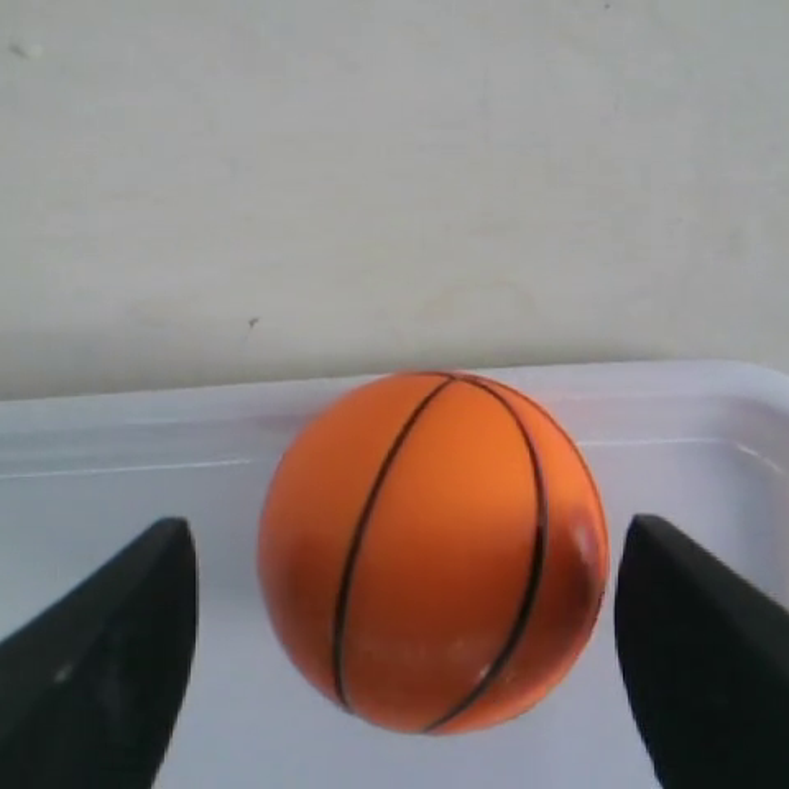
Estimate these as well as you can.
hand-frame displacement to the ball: 4 millimetres right, then 8 millimetres up, then 6 millimetres back
